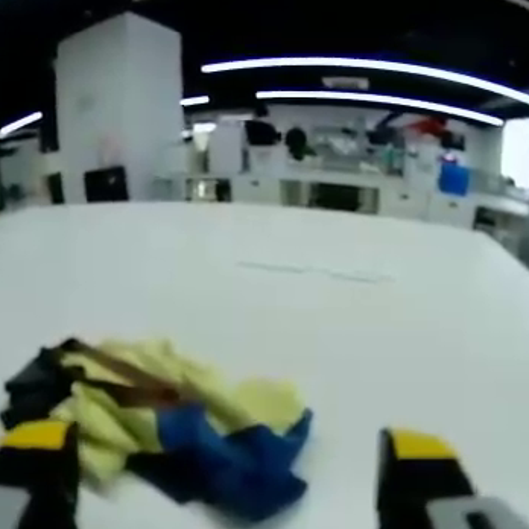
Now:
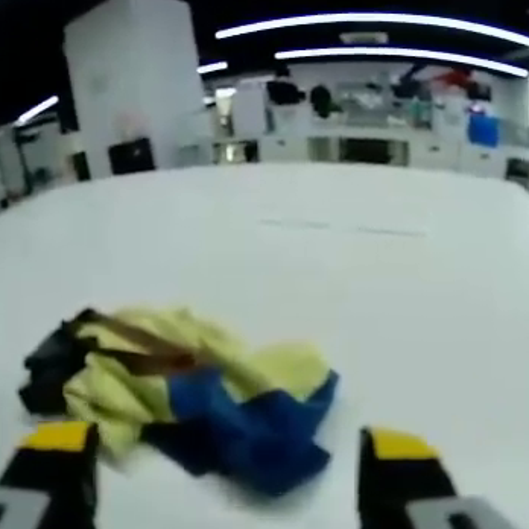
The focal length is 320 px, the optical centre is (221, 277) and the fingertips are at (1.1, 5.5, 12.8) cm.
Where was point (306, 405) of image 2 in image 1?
[284, 439]
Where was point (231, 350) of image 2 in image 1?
[213, 385]
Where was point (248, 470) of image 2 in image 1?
[232, 497]
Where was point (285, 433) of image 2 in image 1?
[265, 464]
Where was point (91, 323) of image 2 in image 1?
[75, 352]
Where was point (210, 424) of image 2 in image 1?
[197, 454]
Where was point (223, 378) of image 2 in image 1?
[206, 412]
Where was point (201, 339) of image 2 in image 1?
[183, 375]
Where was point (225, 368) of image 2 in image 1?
[208, 403]
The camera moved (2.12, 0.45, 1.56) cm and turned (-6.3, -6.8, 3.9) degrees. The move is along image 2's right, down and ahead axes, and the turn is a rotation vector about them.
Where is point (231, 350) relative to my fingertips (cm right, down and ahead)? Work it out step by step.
In image 1: (213, 385)
Lens distortion: small
With the camera's turn undone = (213, 385) rotated by (6.3, 6.8, -3.9) degrees = (257, 347)
Disparity in x = 257 - 231 = 26 px
Pixels from centre = 257 - 221 = 36 px
Depth = (focal length · move right - pixels from centre · move ahead) / disparity = (320 · 2.12 - 36 · 1.56) / 26 = (678.4 - 56.16) / 26 = 622.24 / 26 = 23.9 cm
Right of the camera = (x - centre x) · depth / focal length = (231 - 221) · 23.9 / 320 = 0.7 cm
Down from the camera = (y - centre y) · depth / focal length = (350 - 277) · 23.9 / 320 = 5.5 cm
Offset = (right, down, depth) - fingertips = (0.7, 5.5, 23.9) - (1.1, 5.5, 12.8) = (-0.4, 0.0, 11.1) cm
If I closed now, would that point be between the fingertips? no
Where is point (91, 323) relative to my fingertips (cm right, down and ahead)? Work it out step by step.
In image 1: (75, 352)
Lens distortion: too large to triangulate
Depth by eye ≈ 28.0 cm
Right of the camera ≈ -12.1 cm
Down from the camera ≈ 4.2 cm
Offset = (right, down, depth) - fingertips = (-12.1, 4.2, 28.0) - (1.1, 5.5, 12.8) = (-13.2, -1.3, 15.2) cm
If I closed now, would that point be between the fingertips? no
